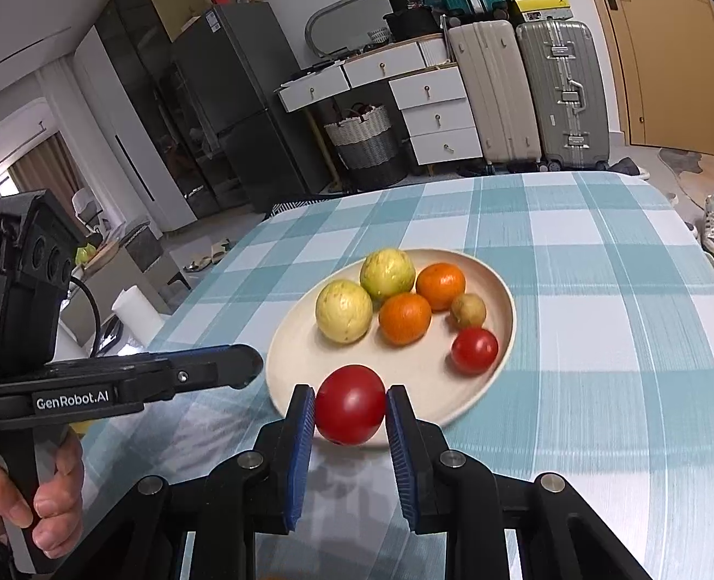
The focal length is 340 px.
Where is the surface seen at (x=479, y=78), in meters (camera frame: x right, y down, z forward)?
(0.530, -0.929, 1.175)

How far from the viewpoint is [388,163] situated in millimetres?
1687

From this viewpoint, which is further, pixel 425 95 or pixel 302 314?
pixel 425 95

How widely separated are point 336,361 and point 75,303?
1.118 m

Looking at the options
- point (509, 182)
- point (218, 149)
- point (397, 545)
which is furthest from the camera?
point (218, 149)

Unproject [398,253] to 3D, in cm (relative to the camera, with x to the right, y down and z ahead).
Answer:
(3.5, -3.1, 27.9)

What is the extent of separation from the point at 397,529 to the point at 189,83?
2.375 m

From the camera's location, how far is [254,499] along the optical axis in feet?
0.211

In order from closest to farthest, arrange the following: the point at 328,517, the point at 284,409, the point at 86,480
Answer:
the point at 328,517, the point at 284,409, the point at 86,480

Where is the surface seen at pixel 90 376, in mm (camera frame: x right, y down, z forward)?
(-102, 31, 95)

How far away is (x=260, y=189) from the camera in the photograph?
2.071 m

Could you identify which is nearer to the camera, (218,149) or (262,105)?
(262,105)

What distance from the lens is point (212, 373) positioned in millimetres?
157

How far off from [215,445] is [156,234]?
337.7cm

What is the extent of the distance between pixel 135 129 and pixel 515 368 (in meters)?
3.131

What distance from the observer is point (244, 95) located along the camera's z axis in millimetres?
1608

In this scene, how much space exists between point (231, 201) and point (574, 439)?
2.635 meters

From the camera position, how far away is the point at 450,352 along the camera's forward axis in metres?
0.233

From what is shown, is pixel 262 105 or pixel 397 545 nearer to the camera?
pixel 397 545

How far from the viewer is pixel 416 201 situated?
0.456m

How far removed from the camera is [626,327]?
18.8cm

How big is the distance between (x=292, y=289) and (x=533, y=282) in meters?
0.259

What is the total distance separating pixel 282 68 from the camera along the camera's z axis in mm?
1704
